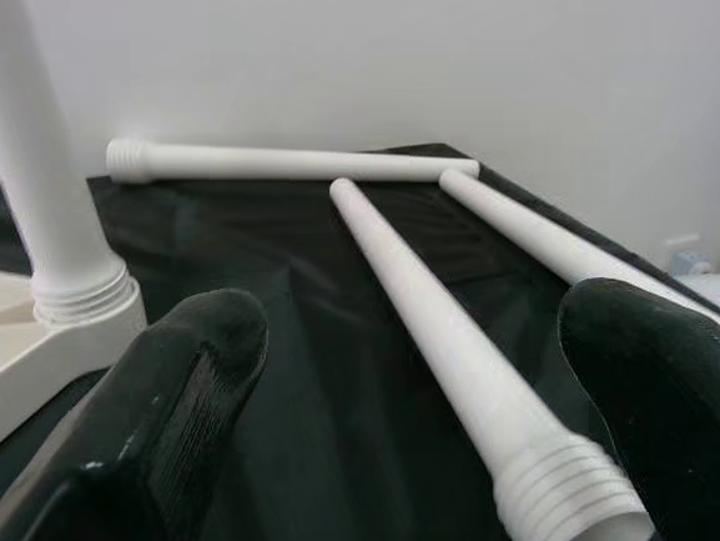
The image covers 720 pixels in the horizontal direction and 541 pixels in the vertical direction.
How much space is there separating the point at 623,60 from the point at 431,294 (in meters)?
0.65

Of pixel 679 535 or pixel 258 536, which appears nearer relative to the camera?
pixel 679 535

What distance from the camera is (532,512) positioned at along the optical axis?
18.6cm

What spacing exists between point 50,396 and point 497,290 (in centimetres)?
29.1

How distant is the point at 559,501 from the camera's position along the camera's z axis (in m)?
0.18

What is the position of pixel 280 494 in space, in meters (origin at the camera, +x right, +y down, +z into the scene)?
(-0.035, 0.097, 0.221)

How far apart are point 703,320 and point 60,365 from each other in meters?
0.30

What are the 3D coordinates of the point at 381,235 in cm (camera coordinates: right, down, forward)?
(1.6, -2.6, 38.1)

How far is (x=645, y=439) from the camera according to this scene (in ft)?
0.25

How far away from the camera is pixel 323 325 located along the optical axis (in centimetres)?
32.4

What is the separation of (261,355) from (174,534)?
3.6 centimetres

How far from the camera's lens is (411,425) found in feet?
0.84

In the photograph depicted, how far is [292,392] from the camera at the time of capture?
27.2 cm

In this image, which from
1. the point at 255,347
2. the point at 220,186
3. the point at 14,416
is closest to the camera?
the point at 255,347

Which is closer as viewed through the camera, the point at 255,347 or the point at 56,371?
the point at 255,347

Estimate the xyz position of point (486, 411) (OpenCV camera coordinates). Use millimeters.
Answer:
(58, 64, 229)

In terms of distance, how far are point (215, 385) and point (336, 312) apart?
0.862 feet

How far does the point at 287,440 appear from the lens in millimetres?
245

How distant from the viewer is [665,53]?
0.76 m

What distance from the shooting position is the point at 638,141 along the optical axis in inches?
32.15

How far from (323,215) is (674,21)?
660 millimetres

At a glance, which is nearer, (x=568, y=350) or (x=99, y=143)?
(x=568, y=350)

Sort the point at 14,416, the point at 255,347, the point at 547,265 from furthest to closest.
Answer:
the point at 547,265 → the point at 14,416 → the point at 255,347
